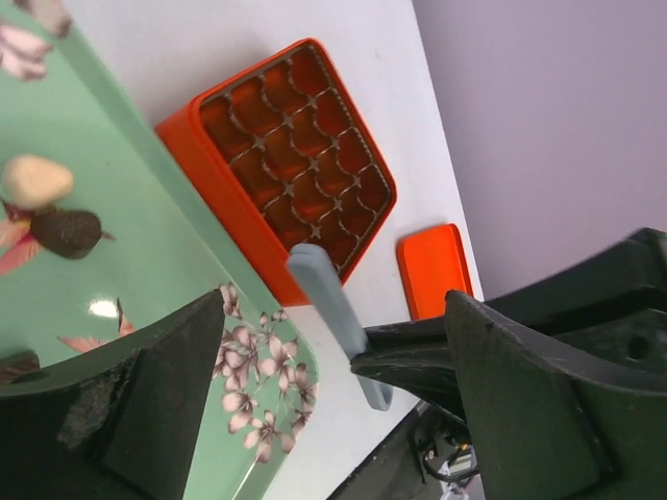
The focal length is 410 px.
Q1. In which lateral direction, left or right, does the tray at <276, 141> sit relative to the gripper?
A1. I'd say left.

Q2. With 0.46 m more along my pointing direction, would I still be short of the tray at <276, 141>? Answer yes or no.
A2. no

